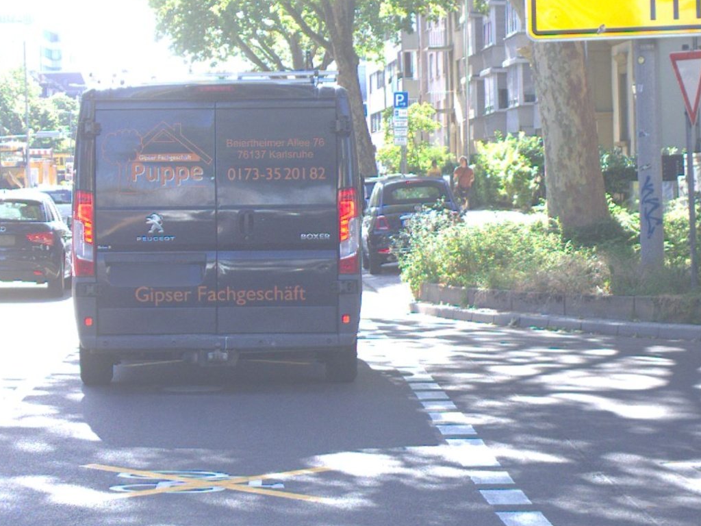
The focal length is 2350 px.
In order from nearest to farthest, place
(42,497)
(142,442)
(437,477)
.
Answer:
(42,497), (437,477), (142,442)

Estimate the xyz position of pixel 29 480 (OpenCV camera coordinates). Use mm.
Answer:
(-1620, 1093, 11812)

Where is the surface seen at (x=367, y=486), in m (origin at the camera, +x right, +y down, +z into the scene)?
(0.09, 1.11, 11.76)

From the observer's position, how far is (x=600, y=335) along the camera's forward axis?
2276 cm

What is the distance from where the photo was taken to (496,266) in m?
27.3

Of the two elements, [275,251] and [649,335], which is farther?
[649,335]

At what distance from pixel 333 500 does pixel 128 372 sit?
5.44 m

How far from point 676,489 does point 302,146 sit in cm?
487

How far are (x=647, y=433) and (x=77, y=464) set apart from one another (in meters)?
3.51

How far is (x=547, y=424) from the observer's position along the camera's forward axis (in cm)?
1442

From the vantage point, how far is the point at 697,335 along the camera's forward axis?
22138 mm

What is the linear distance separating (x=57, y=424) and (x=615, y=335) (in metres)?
9.54

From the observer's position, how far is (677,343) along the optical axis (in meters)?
21.5

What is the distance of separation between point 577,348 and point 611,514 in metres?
9.61

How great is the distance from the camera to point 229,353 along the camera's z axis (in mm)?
15748

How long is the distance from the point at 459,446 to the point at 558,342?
8.16 metres

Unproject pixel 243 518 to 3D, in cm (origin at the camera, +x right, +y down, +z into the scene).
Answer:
(-49, 115, 1067)

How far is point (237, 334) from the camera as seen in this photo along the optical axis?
15889mm

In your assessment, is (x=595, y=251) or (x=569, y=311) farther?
(x=595, y=251)

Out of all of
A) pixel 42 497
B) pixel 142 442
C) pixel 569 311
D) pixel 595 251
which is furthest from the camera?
pixel 595 251

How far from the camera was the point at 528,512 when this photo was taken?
10.9 metres

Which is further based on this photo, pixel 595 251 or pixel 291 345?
pixel 595 251

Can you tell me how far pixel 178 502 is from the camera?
1099cm
